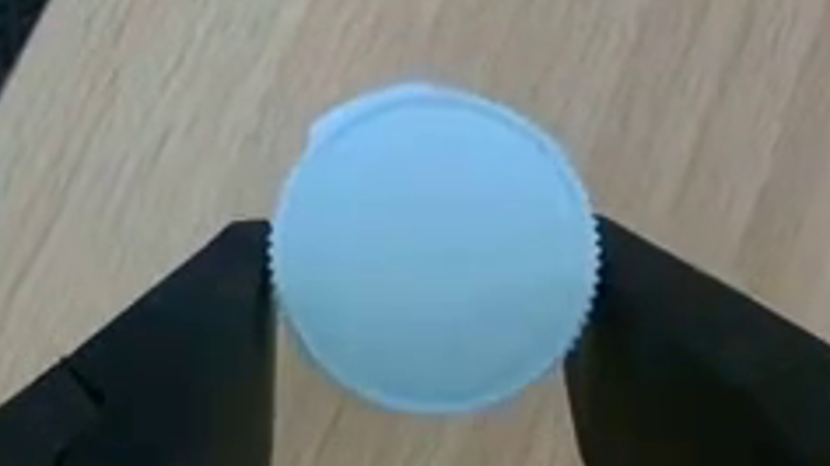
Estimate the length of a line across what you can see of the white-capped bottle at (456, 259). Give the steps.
Real size: about 2.6 cm
Opposite edges: (277, 200), (589, 304)
Apparent size = sqrt((589 - 277)^2 + (304 - 200)^2) = 329 px
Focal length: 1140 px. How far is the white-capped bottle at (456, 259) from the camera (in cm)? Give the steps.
Distance = focal length * real size / apparent size = 1140 * 2.6 / 329 = 9.0 cm
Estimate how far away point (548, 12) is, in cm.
15.3
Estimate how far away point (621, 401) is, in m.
0.090
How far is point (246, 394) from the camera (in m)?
0.083
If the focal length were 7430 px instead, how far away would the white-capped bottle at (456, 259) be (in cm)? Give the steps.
Distance = focal length * real size / apparent size = 7430 * 2.6 / 329 = 58.7 cm
